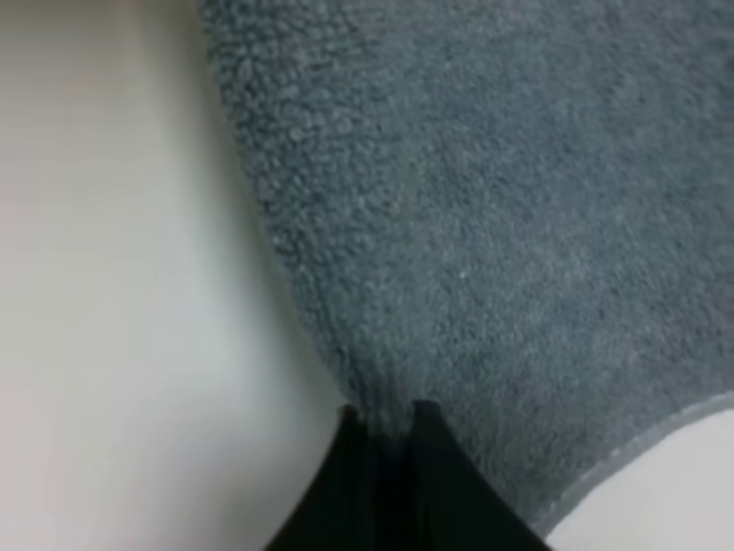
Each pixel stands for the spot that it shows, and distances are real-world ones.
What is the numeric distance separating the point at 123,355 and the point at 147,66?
0.233 ft

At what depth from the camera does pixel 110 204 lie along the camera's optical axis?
170 millimetres

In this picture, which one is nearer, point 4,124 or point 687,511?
point 4,124

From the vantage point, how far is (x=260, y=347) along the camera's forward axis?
18.0 centimetres

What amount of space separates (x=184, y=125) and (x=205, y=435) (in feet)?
0.263

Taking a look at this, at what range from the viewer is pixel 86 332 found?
0.582 feet

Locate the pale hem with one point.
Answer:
[642,441]

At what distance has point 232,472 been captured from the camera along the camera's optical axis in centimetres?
18.9

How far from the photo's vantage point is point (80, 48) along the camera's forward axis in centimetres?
15.7

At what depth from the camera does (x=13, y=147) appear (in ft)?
0.536

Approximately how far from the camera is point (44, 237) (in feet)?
0.564

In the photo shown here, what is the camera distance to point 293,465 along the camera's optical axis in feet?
0.622

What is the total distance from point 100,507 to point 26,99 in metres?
0.106

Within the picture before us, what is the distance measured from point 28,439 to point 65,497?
1.9 centimetres

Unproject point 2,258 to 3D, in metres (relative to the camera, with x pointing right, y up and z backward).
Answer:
(-0.090, 0.004, -0.173)

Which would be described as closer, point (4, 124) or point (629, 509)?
point (4, 124)

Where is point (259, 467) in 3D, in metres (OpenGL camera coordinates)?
(-0.030, -0.051, -0.189)
